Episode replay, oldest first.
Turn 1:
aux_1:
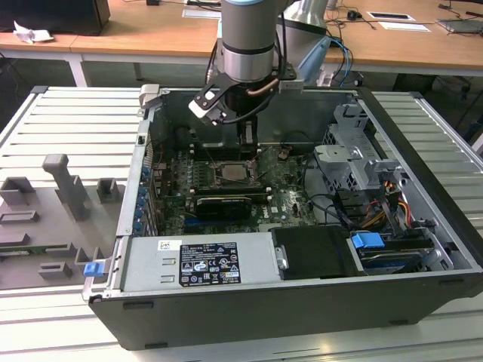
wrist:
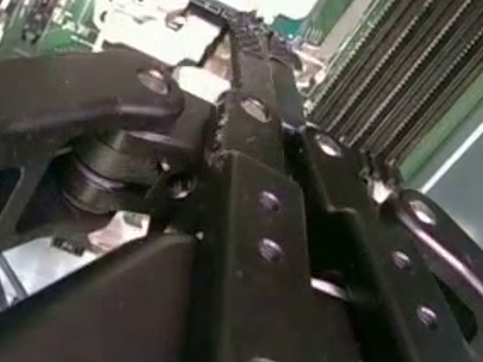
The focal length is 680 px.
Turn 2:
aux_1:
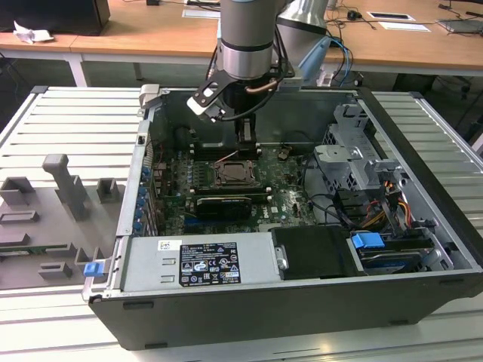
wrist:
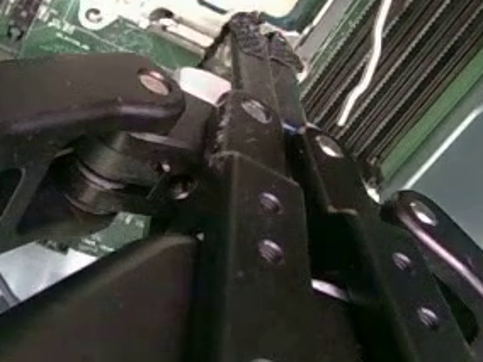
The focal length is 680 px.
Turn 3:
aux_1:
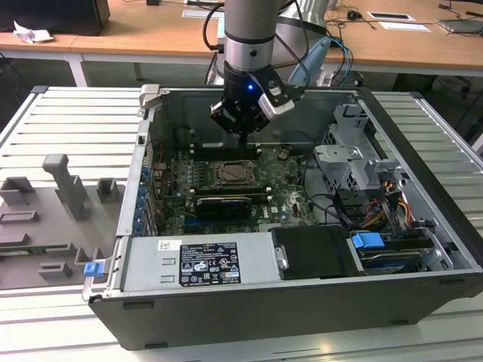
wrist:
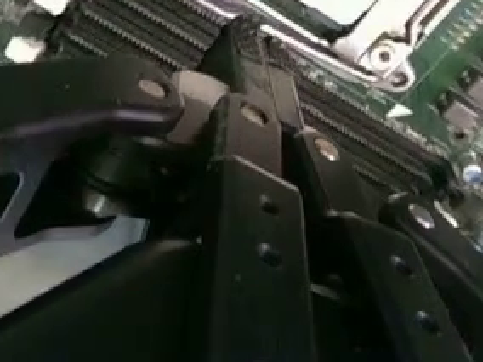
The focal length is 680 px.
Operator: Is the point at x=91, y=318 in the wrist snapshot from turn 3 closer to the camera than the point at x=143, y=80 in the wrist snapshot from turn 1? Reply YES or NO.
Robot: YES.
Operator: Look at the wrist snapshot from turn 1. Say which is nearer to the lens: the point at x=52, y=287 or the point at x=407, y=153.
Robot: The point at x=52, y=287.
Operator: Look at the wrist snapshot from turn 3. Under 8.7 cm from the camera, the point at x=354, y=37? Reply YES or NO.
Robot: NO.
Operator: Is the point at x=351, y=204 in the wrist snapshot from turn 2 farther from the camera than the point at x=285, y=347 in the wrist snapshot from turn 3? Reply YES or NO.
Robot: YES.
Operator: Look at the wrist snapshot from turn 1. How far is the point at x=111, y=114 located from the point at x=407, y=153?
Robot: 15.0 cm.
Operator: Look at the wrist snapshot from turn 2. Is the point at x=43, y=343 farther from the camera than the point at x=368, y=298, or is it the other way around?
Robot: The point at x=368, y=298.
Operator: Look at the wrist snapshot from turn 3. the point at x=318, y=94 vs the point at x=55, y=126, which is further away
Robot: The point at x=318, y=94.
